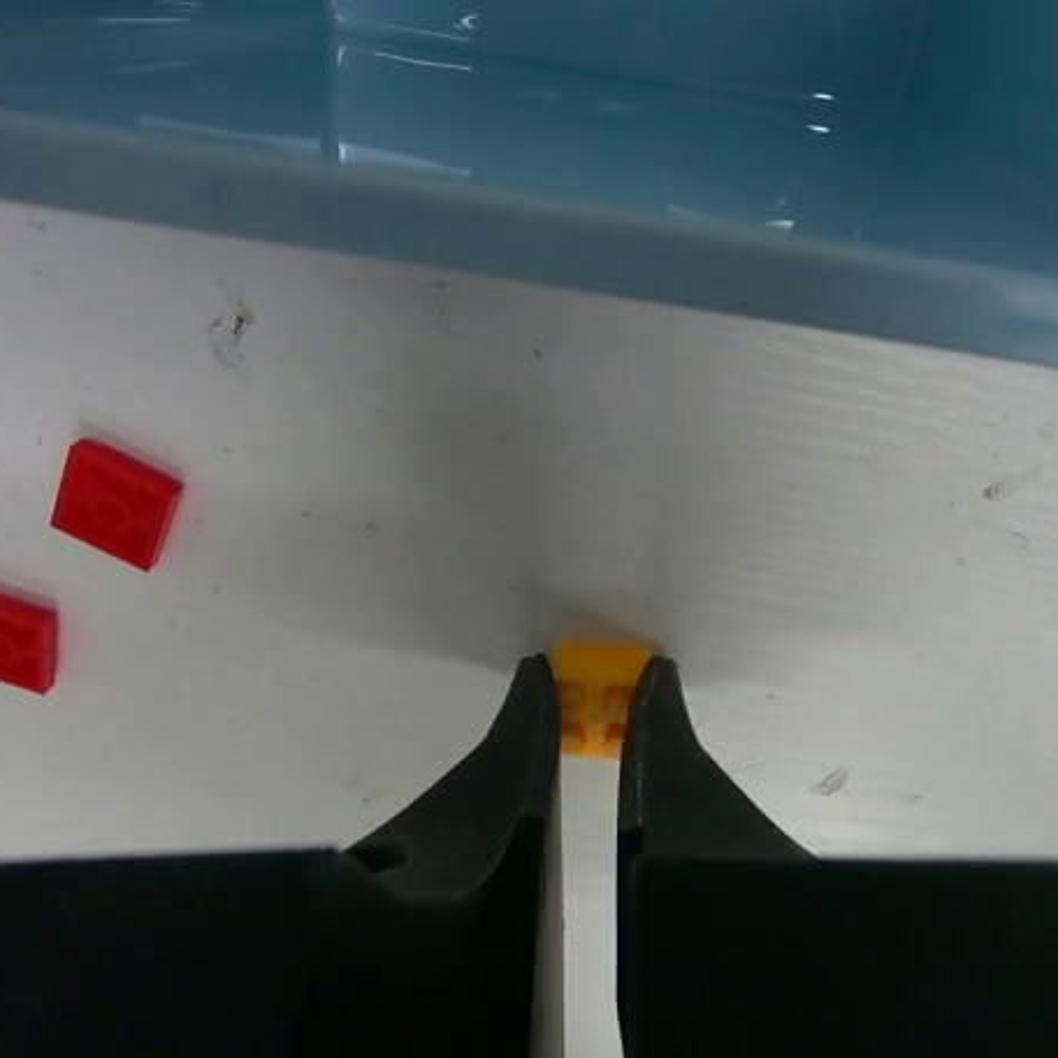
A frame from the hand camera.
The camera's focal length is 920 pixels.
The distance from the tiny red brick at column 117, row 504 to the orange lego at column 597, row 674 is 8 cm.
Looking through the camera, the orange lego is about 14 cm away.
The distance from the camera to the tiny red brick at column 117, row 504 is 14 cm.
